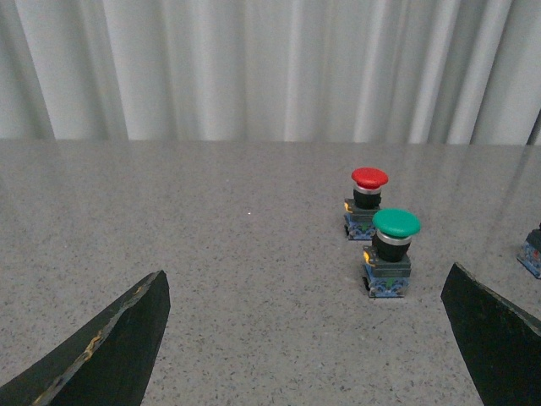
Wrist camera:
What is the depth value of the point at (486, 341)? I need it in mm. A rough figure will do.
83 millimeters
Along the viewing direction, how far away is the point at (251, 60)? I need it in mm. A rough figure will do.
636 millimeters
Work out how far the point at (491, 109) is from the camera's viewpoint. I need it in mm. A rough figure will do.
664 millimeters
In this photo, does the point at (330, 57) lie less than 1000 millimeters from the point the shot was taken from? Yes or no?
yes
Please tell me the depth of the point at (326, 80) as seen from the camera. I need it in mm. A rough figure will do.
646 millimeters
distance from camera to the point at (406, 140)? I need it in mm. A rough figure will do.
697 millimeters
